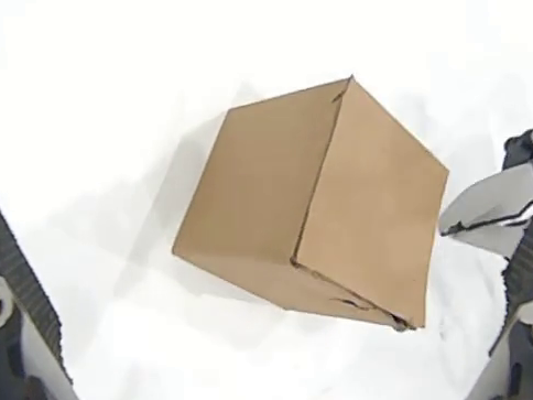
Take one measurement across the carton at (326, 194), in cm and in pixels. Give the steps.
True span ≈ 11.1 cm
Endpoints: (201, 172), (437, 214)
Apparent span = √((437 - 201)² + (214 - 172)²) = 240 px
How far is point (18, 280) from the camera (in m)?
0.083
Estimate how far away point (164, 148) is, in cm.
24.4
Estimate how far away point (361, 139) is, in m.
0.214
